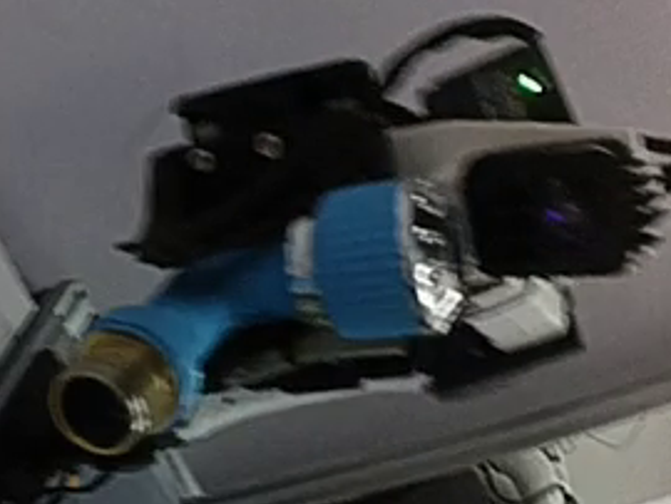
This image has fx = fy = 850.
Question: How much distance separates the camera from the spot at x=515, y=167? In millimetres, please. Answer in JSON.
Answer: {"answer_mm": 227}

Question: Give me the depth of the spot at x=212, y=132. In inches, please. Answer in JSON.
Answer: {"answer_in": 10.4}

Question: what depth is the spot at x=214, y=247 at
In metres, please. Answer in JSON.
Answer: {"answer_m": 0.212}

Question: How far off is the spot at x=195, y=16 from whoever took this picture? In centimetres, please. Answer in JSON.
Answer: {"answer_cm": 68.8}

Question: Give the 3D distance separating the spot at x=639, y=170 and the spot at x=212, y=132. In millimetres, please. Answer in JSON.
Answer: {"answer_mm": 130}

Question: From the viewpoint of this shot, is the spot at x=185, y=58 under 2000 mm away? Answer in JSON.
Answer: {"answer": true}

